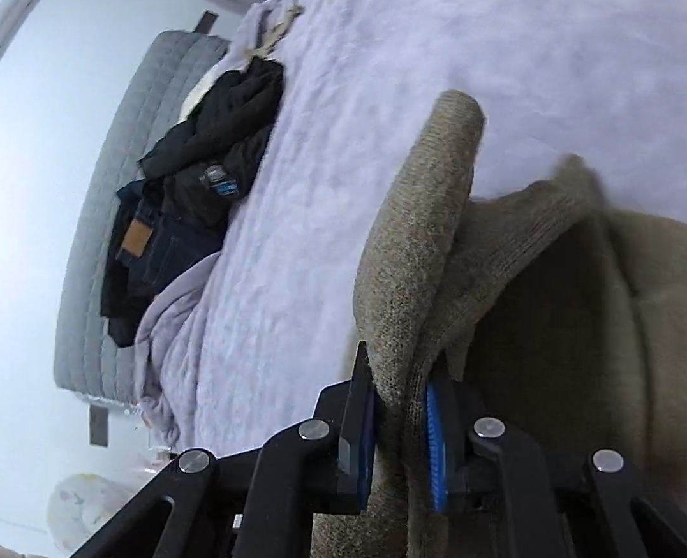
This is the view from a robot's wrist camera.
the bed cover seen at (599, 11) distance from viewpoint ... 6 inches
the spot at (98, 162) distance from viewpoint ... 52 inches
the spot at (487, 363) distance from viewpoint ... 6 inches
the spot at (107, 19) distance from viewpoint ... 57 inches
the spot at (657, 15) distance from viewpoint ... 5 inches
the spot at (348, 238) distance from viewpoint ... 16 inches
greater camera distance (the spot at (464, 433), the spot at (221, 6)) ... The spot at (221, 6)
